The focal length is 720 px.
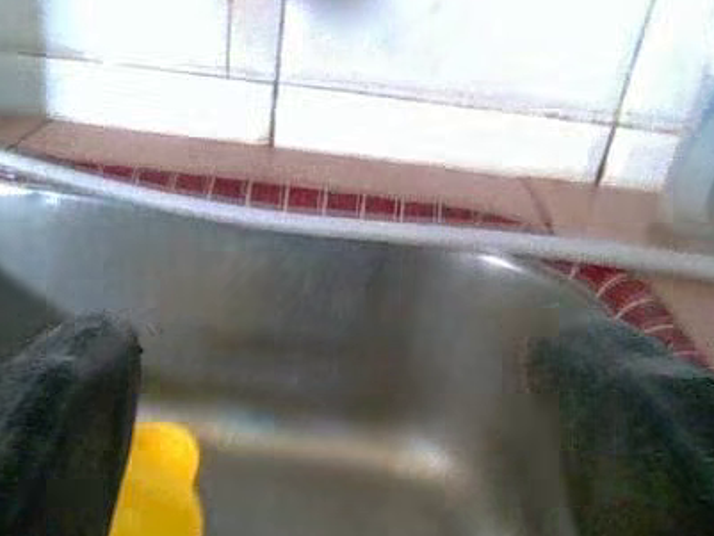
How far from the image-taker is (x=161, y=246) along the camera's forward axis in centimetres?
34.7

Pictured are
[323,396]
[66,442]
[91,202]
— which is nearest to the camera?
[66,442]

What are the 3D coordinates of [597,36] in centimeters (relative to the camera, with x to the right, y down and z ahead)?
(12.4, -12.1, 39.6)

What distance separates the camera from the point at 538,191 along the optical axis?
1.322 feet

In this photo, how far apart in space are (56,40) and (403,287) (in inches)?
9.34

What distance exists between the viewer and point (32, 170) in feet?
1.098

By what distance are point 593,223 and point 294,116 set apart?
17.0cm

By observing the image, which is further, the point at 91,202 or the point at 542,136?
the point at 542,136

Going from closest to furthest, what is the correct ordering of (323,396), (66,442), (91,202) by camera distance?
(66,442) < (91,202) < (323,396)

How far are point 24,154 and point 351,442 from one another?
230 mm

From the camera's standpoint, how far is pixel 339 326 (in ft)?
1.201

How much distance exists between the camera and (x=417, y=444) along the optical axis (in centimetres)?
38.5

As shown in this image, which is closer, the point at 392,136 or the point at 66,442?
the point at 66,442

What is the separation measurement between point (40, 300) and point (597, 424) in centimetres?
33.4

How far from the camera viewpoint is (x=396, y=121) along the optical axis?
0.412 metres

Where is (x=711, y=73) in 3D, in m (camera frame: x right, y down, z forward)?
(0.157, -0.086, 0.343)

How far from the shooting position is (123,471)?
3.51 inches

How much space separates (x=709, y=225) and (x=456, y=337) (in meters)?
0.120

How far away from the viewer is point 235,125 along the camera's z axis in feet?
1.346

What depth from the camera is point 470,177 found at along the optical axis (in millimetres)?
411

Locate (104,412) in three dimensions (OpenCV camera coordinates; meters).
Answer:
(-0.030, 0.017, 0.080)

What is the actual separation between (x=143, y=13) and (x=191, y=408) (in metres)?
0.218

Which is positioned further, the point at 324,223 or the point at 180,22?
the point at 180,22
